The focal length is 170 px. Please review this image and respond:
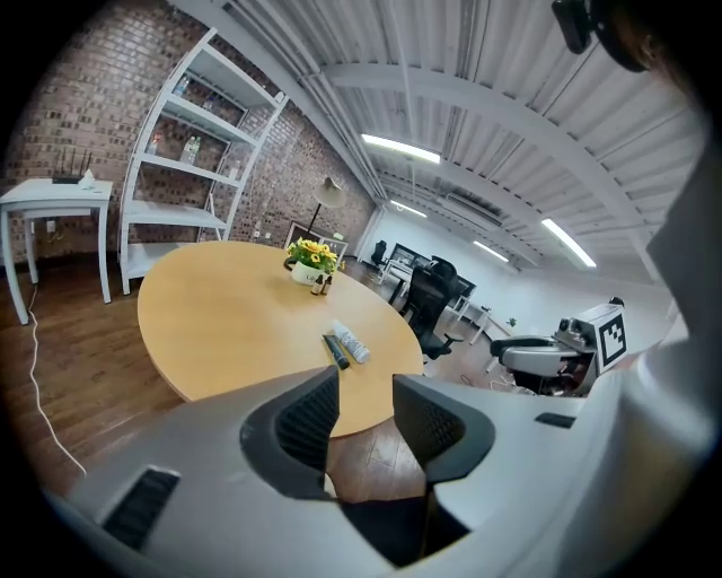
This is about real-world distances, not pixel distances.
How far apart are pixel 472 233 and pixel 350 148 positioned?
14.399 feet

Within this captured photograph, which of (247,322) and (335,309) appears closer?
(247,322)

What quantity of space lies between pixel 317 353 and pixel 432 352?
1.30 m

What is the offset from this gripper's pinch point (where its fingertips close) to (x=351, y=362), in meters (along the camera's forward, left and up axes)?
(0.291, 0.043, -0.146)

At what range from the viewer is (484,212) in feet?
10.85

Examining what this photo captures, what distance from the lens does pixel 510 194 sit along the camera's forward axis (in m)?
2.36

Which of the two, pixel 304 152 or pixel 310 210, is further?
pixel 310 210

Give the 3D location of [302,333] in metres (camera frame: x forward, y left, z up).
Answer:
(0.416, 0.162, -0.130)

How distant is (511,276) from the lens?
15.718 ft

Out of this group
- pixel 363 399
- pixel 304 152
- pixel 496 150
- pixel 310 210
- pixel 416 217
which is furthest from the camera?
pixel 416 217

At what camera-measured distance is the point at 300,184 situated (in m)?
2.76

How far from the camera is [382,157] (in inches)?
142.40

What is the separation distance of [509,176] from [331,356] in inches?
142.06

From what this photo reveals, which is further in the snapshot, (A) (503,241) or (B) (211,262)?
(A) (503,241)

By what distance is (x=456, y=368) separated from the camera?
2.34m

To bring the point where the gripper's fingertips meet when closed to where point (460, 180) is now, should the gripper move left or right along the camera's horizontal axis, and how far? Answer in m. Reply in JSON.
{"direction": "right", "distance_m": 1.739}

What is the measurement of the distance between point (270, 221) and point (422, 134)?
303.5 cm

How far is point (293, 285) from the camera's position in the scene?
636 millimetres

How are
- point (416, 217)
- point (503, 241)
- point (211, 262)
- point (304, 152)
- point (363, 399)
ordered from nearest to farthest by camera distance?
1. point (363, 399)
2. point (211, 262)
3. point (304, 152)
4. point (503, 241)
5. point (416, 217)

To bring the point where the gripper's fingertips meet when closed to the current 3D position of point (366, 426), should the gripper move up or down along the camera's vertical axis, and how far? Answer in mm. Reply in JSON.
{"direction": "down", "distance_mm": 205}

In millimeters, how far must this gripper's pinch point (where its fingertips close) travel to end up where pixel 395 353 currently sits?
461

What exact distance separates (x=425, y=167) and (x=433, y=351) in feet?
10.32

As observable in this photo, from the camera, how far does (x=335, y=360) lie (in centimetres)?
38.2

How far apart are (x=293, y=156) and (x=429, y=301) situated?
9.643 feet

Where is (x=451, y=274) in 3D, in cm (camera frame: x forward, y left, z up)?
(126.3, -68.3, 6.7)

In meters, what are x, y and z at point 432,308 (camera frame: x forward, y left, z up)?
(1.313, -0.541, -0.206)

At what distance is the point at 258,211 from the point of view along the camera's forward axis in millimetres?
2277
